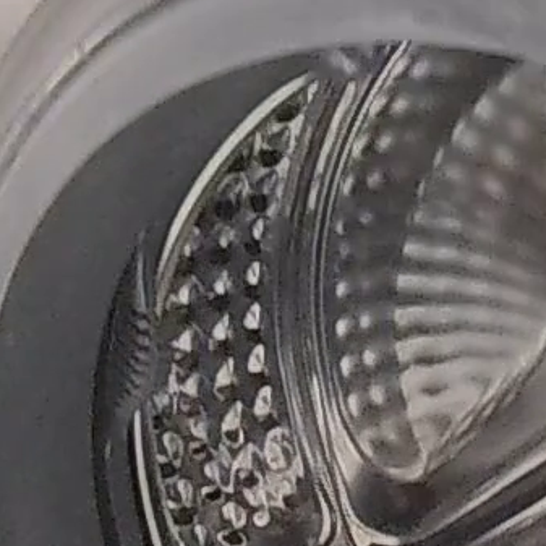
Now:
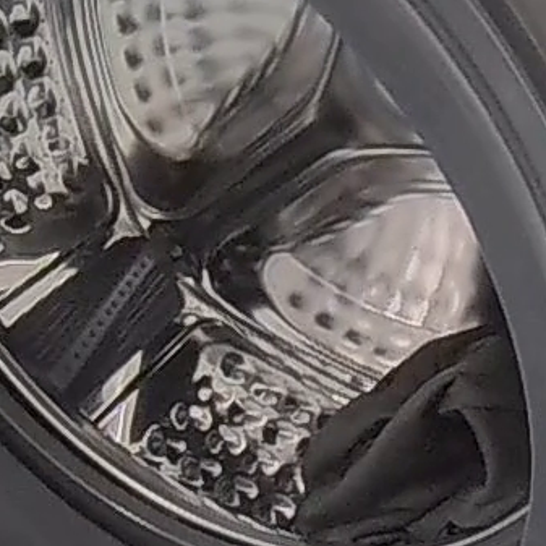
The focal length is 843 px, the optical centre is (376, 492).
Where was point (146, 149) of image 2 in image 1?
[369, 469]
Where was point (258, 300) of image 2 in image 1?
out of view
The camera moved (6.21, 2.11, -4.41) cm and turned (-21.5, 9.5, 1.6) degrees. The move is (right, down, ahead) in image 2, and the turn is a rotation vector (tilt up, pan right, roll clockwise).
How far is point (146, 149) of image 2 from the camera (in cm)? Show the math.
In image 1: (369, 469)
Lens distortion: too large to triangulate
Depth ≈ 53.6 cm
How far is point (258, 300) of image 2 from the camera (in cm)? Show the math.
In image 1: out of view, so can't triangulate
Depth ≈ 58.7 cm
